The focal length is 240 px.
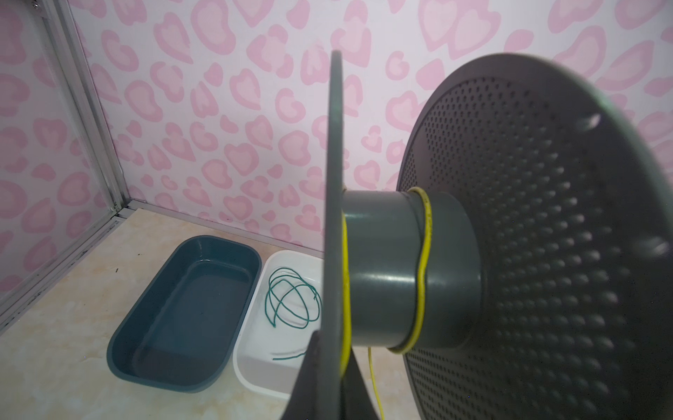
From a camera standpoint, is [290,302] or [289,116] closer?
[289,116]

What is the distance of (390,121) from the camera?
1.435 feet

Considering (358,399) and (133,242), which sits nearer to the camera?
(358,399)

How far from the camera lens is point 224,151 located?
0.50 metres

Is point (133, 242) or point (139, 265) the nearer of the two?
point (139, 265)

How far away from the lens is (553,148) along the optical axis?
0.07 meters

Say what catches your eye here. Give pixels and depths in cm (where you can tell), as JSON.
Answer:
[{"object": "dark grey spool", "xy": [382, 268]}, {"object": "yellow cable", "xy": [425, 254]}, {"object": "white tray", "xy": [255, 375]}, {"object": "dark green cable", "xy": [291, 298]}, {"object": "empty dark blue tray", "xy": [183, 308], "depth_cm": 43.8}]

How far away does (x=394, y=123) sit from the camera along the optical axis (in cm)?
43.8

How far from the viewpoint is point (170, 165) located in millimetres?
537

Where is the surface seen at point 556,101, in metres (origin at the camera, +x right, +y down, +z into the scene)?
(0.063, -0.028, 0.065)

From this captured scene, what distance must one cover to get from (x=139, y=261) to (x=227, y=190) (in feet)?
0.72

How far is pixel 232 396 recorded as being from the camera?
0.37 m

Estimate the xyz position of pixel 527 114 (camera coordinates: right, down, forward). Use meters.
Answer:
(0.062, -0.028, 0.073)

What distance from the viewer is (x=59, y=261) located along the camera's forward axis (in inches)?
18.47

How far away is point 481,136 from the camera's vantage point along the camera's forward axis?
0.09 meters

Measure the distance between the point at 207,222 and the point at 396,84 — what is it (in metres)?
0.53

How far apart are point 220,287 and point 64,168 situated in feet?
1.23

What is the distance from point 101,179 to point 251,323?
46.8 centimetres
